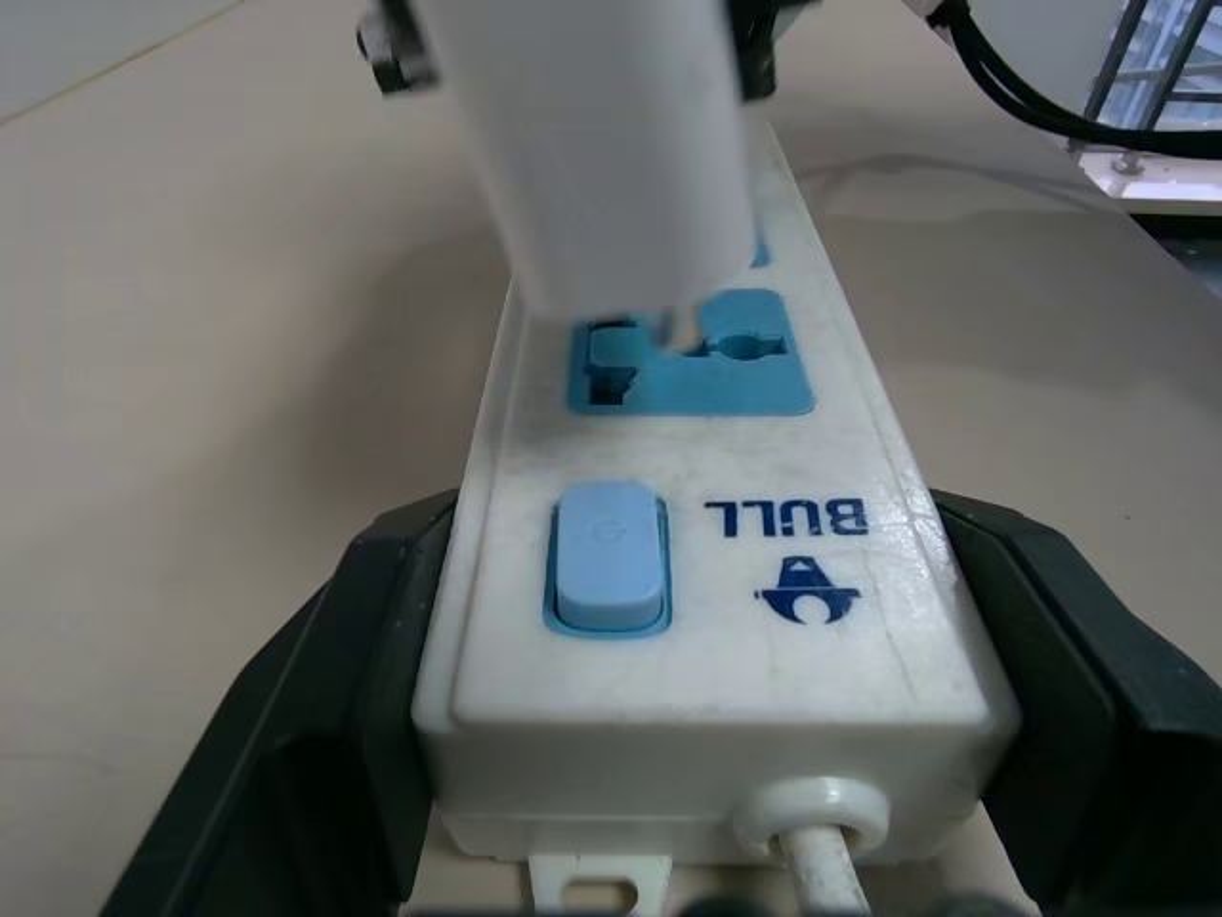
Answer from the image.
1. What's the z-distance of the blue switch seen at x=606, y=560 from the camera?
approx. 0.077 metres
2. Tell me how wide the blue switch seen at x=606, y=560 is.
approx. 0.012 metres
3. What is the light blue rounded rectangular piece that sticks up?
a power switch
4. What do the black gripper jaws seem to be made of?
hard plastic
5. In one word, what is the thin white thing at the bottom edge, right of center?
cable
